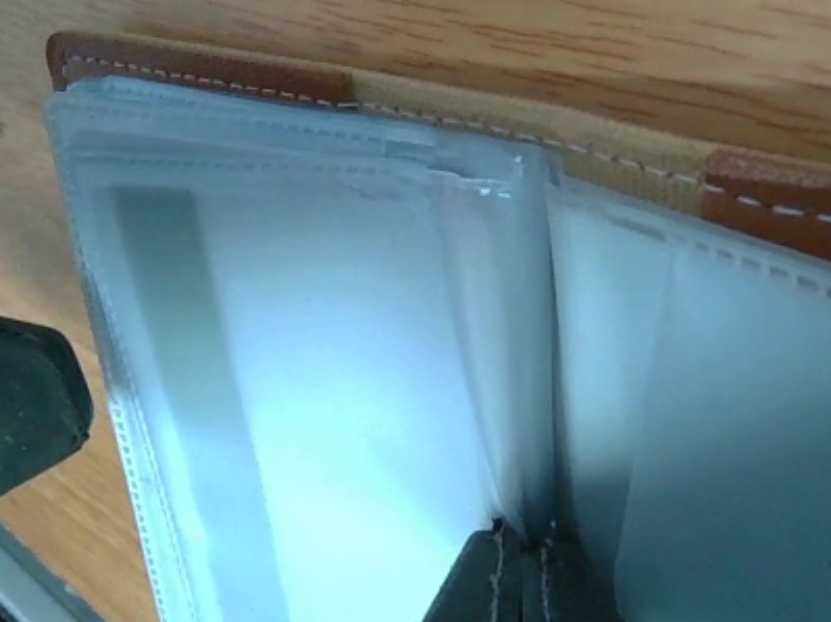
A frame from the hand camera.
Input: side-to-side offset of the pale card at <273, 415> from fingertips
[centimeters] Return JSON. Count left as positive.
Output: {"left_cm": 3.1}
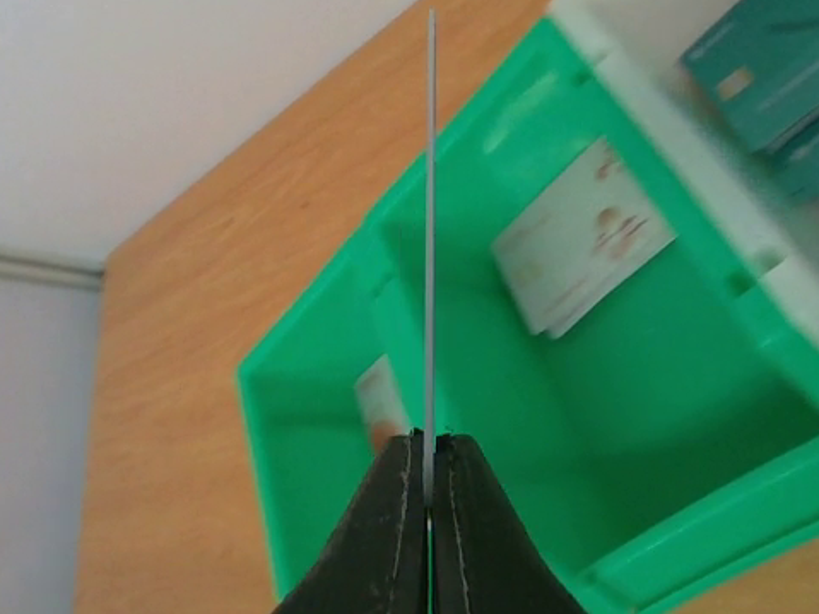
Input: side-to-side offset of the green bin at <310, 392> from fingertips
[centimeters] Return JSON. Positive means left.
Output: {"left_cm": 6.4}
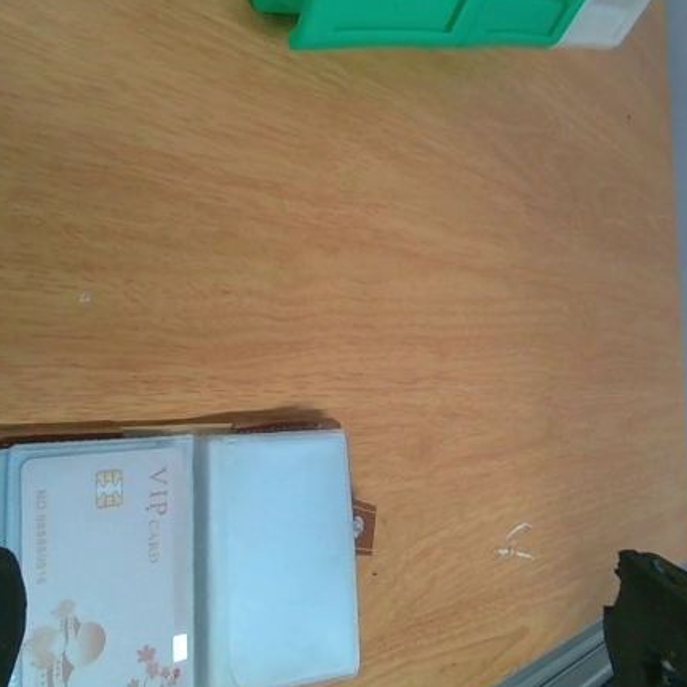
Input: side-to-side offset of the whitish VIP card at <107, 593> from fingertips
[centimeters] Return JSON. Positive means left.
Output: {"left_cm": 6.4}
